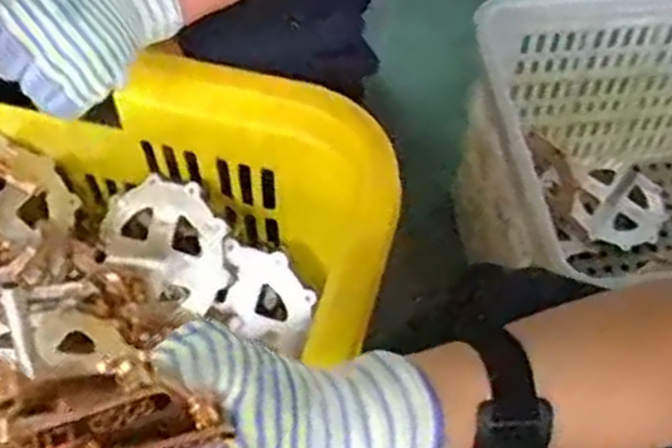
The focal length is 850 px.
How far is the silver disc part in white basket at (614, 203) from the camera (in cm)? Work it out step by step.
Edge pixels: (571, 209), (666, 209)
Physical size ≈ 11.4 cm
Size in pixels = 666 − 571 = 95 px
Distance from the camera = focal length × physical size / size in pixels = 850 × 11.4 / 95 = 102.0 cm
